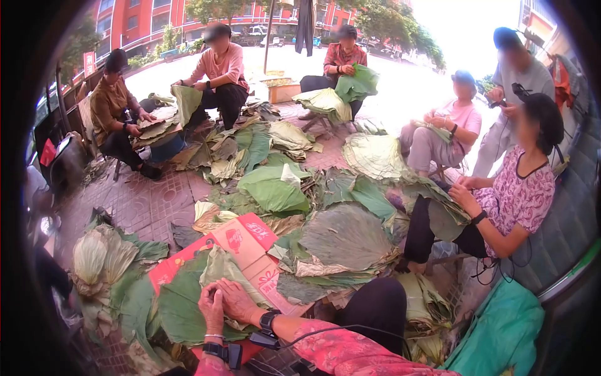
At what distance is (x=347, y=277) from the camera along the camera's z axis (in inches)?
21.55

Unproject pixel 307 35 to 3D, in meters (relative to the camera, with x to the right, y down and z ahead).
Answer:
(-0.106, -1.505, 1.363)

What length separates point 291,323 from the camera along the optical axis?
1.111 ft

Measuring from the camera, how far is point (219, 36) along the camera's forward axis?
93.6 centimetres

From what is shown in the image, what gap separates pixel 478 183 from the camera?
2.222 feet

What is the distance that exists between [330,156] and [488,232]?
3.684ft

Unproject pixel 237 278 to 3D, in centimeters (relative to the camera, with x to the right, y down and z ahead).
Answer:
(-23.1, 24.2, 48.1)

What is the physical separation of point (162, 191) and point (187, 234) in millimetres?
406

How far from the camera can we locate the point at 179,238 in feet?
2.191

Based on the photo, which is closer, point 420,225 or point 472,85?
point 420,225

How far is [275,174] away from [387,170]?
0.747 meters

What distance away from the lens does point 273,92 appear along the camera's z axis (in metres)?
1.810

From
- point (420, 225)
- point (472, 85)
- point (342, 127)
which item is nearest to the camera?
point (420, 225)

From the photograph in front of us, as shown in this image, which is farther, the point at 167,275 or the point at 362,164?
the point at 362,164

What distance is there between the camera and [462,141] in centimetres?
101.6

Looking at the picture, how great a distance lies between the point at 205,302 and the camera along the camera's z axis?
0.356 m

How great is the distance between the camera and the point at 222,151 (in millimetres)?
1089

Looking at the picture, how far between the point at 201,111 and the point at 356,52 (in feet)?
4.775

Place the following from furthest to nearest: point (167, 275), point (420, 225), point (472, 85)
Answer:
point (472, 85)
point (420, 225)
point (167, 275)

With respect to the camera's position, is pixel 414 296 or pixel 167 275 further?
pixel 414 296

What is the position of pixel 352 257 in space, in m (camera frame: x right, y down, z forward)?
(0.110, 0.203, 0.581)

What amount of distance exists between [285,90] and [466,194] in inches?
77.89

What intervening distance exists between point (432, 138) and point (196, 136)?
1759mm
